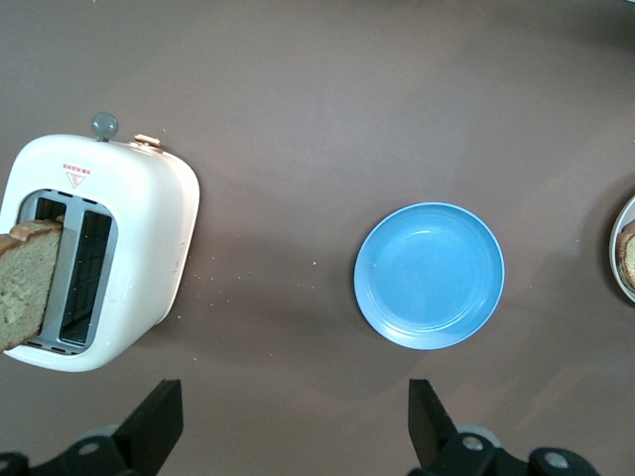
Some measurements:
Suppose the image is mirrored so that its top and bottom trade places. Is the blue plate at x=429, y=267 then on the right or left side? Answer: right
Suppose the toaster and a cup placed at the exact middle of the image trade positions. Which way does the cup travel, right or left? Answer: left
